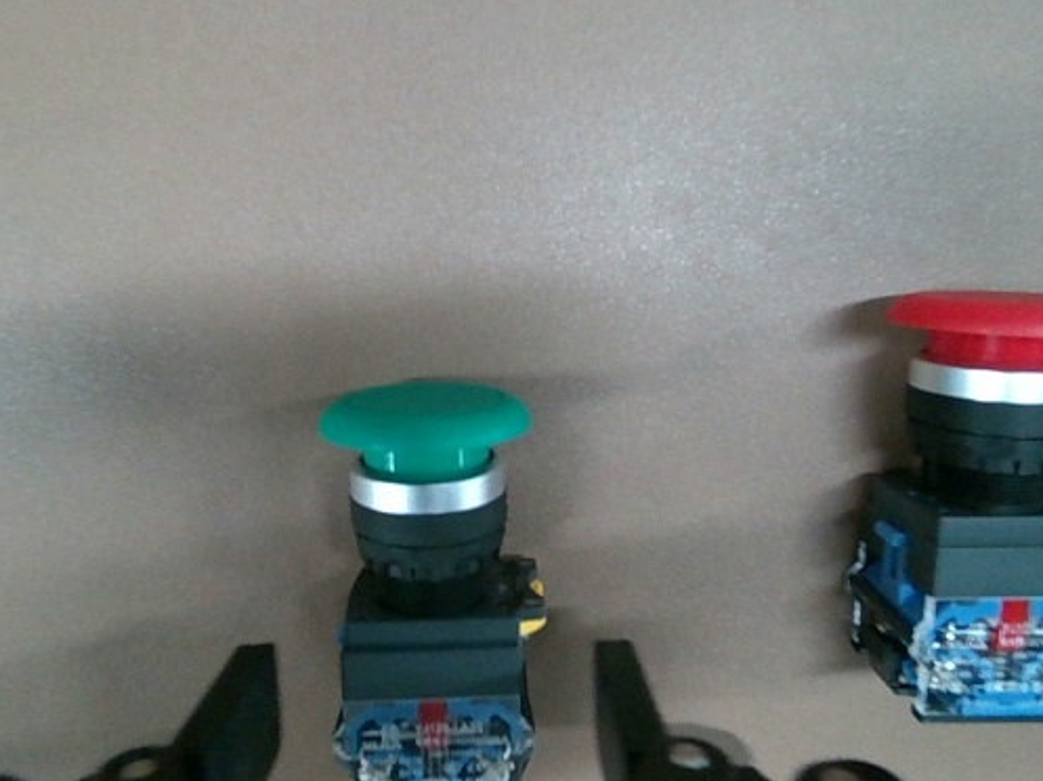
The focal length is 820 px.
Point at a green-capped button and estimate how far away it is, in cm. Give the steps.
Position in the image: (420, 431)
Edge pixels: (322, 431), (525, 431)
Span in pixels = 525 − 322 = 203 px
Physical span ≈ 3.6 cm
Distance = focal length × physical span ÷ span in pixels = 820 × 3.6 ÷ 203 = 14.5 cm
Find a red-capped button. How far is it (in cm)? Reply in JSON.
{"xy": [1002, 330], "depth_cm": 13.4}
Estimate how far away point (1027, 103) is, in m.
0.16
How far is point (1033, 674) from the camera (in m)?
0.14
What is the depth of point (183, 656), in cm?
17.2
